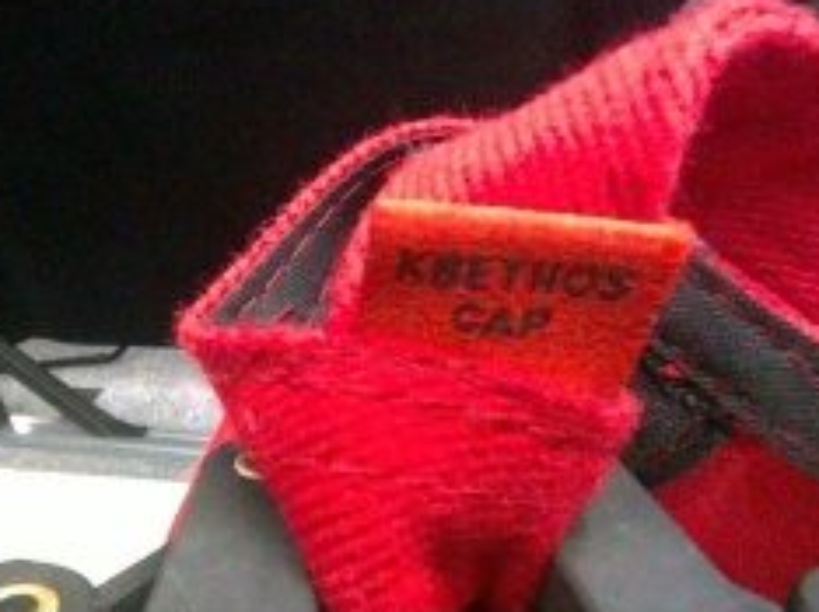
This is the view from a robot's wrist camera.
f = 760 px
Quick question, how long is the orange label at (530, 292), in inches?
0.9 inches
